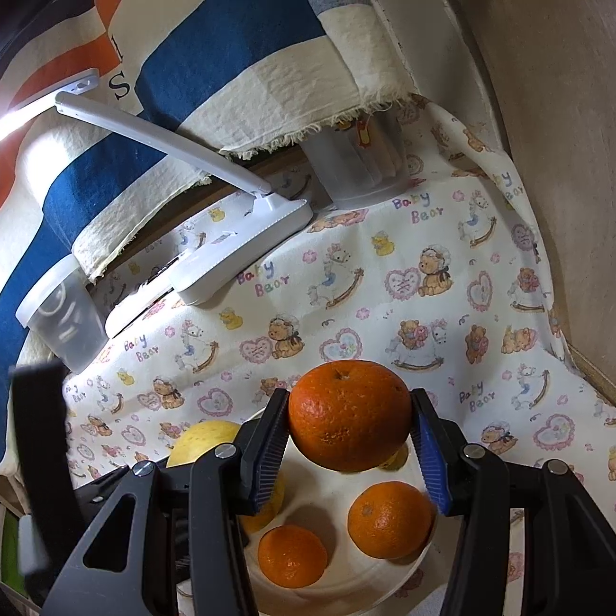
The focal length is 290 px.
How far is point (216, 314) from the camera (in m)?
0.21
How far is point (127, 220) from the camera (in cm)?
21.2
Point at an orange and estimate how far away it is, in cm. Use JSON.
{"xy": [350, 411], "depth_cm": 9.5}
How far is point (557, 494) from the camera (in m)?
0.05
